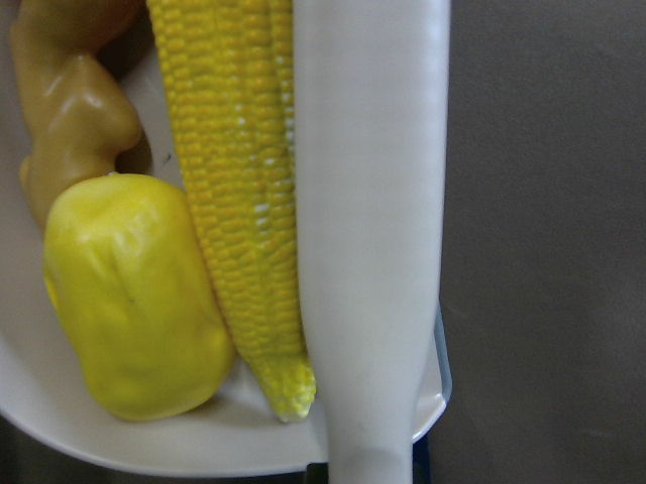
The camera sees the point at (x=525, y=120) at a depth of 0.18 m.
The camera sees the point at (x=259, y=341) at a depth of 0.16 m.
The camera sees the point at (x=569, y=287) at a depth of 0.18 m.
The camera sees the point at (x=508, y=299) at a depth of 0.19 m.
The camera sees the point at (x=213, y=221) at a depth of 0.15 m.
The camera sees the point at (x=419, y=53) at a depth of 0.10 m.
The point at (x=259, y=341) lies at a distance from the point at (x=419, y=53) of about 0.10 m.
